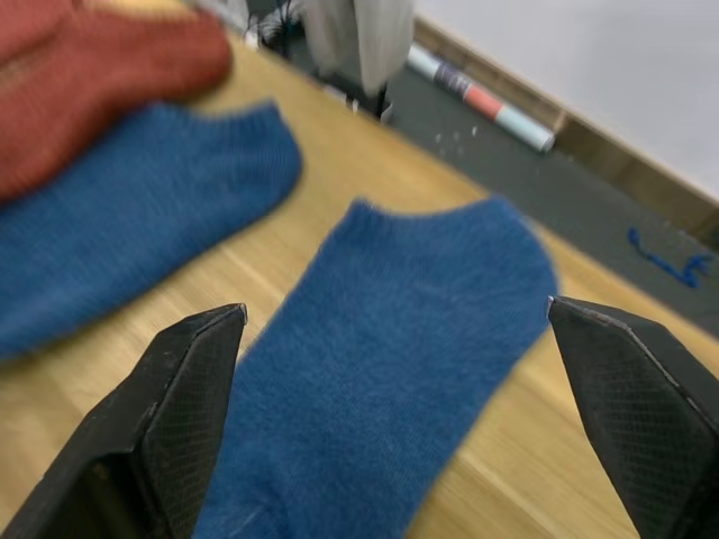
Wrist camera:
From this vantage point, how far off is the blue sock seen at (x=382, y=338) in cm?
17.6 centimeters
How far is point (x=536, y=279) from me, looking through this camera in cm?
18.9 centimeters
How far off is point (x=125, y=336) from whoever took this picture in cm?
17.7 centimeters
